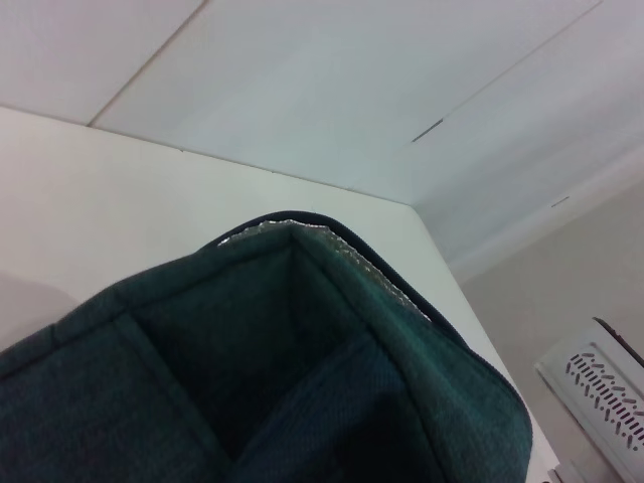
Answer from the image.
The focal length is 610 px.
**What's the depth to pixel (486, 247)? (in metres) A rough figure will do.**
1.37 m.

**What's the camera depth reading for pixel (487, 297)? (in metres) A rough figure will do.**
1.55 m.

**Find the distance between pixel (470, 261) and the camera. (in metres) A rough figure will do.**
1.44 m.

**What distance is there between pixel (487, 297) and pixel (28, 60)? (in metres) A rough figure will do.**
1.35 m.

